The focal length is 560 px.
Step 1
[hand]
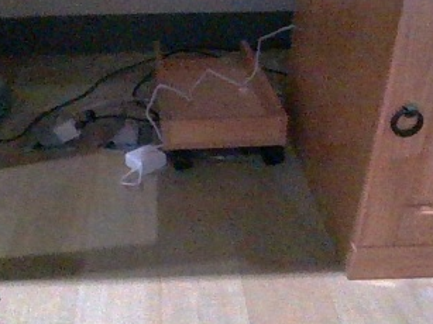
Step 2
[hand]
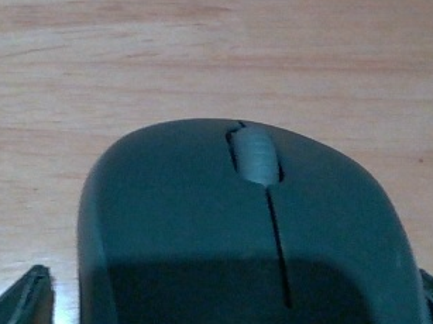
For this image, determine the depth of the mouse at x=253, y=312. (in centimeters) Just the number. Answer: 8.1
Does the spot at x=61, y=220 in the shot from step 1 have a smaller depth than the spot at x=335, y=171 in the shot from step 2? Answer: No.
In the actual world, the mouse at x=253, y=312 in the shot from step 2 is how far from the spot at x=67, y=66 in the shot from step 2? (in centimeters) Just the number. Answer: 8.8
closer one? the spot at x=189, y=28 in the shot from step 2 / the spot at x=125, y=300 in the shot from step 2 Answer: spot at x=125, y=300 in the shot from step 2
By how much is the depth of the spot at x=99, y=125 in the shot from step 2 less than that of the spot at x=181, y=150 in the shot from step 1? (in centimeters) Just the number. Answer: 106.0
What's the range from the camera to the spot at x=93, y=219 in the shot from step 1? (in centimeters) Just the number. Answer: 100.1
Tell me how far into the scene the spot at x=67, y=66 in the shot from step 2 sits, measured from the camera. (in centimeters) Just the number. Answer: 14.2
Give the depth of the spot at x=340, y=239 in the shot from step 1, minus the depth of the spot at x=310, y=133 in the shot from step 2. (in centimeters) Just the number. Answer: 75.9
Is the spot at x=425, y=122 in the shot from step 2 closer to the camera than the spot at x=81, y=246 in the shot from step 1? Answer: Yes.
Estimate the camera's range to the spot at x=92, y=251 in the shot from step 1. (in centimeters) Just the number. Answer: 93.0
